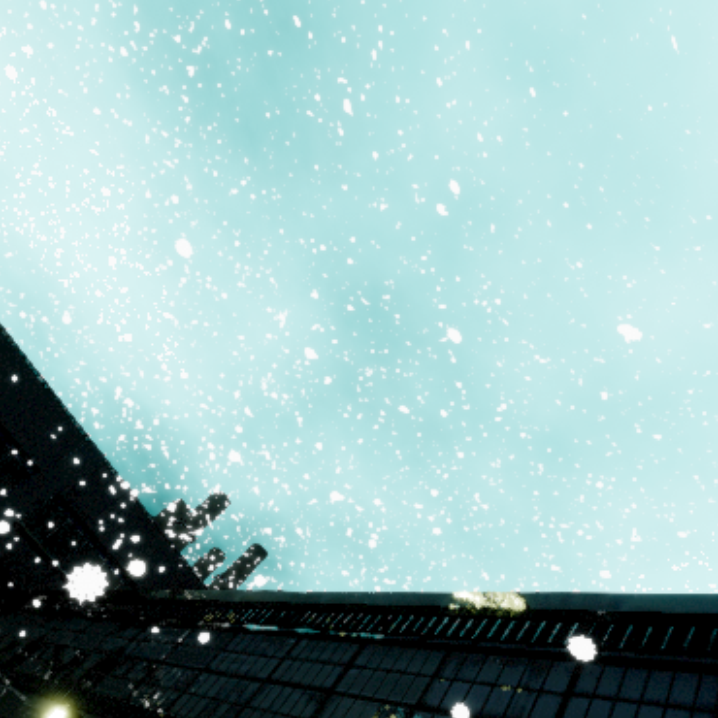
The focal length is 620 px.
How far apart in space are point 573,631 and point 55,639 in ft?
37.0

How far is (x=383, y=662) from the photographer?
6.20 m

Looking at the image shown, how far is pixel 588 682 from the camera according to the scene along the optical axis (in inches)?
180

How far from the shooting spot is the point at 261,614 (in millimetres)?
8352

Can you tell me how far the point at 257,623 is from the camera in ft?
26.9

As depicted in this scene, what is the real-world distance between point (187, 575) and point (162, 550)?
1.70m

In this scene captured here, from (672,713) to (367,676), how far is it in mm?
3172

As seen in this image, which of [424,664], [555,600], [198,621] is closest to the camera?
[555,600]

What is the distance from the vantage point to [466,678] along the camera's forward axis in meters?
5.34

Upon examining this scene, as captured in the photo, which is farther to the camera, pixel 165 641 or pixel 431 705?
pixel 165 641

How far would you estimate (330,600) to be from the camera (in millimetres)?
7415

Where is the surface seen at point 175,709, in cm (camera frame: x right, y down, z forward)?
(-231, 444, 754)

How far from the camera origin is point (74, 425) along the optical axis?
27.1 meters

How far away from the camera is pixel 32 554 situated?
24651 mm

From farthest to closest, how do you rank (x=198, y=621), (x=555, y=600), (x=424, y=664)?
(x=198, y=621) → (x=424, y=664) → (x=555, y=600)

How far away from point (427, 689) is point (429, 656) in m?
0.44

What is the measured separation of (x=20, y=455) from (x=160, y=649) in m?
19.0

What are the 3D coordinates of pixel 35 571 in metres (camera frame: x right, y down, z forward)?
(-12.51, 8.39, 24.54)

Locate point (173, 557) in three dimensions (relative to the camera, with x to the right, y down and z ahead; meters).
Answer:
(-8.37, 9.16, 28.22)

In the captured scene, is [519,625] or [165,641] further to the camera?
[165,641]

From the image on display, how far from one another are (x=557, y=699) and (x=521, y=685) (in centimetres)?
40

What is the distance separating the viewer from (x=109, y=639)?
1083cm
